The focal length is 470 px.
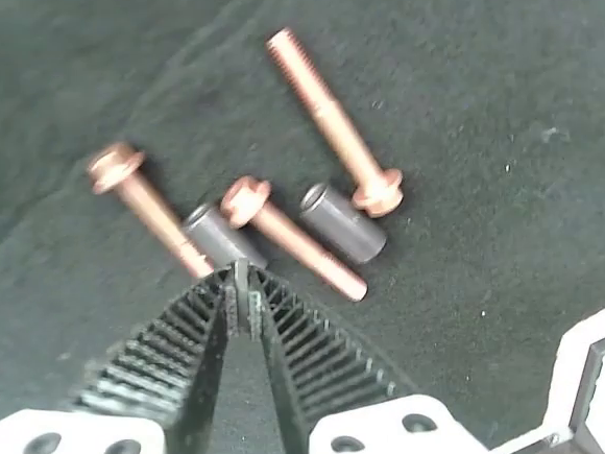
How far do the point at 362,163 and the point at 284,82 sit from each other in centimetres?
3.7

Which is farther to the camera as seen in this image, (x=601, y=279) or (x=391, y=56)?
(x=601, y=279)

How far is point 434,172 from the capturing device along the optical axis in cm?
16.6

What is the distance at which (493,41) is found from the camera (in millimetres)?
146

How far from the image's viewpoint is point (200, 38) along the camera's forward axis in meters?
0.14

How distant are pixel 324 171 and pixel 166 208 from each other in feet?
0.19

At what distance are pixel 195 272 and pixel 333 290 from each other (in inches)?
2.12

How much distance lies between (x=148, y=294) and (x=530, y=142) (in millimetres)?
149

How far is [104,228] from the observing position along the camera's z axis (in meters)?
0.17

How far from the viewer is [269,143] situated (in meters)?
0.16

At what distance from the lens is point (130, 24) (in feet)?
0.46

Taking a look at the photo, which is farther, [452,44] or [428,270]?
[428,270]

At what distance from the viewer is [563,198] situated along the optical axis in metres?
0.17

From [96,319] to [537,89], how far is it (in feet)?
0.59

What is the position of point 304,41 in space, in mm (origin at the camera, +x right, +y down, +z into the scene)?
(0, -57, 143)

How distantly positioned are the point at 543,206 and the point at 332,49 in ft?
0.31

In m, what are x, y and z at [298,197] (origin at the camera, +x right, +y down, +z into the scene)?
(-0.001, -0.010, 0.167)

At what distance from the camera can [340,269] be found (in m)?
0.18

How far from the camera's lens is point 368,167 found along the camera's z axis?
0.527 feet

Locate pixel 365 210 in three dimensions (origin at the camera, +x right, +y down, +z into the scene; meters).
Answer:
(0.023, -0.006, 0.171)

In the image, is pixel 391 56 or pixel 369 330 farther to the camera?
pixel 369 330
